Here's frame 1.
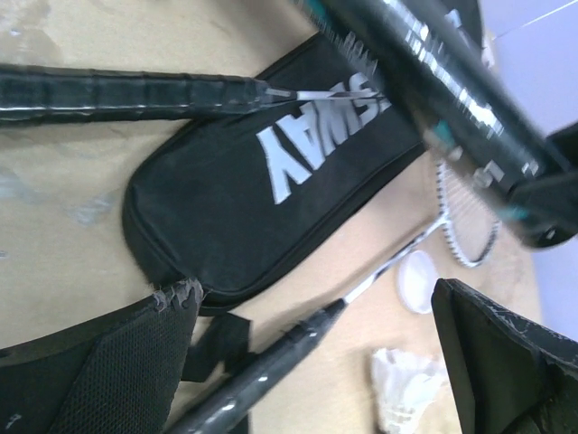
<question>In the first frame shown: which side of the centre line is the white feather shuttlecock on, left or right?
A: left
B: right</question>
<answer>B</answer>
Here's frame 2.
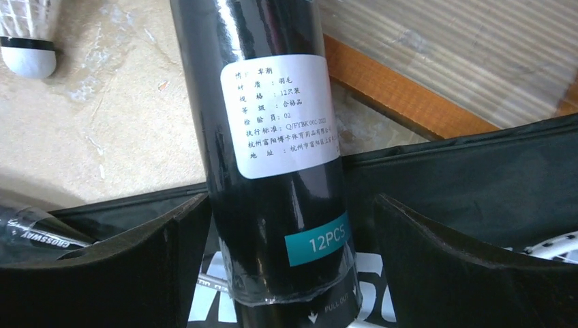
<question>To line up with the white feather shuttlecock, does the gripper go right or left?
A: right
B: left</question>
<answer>B</answer>
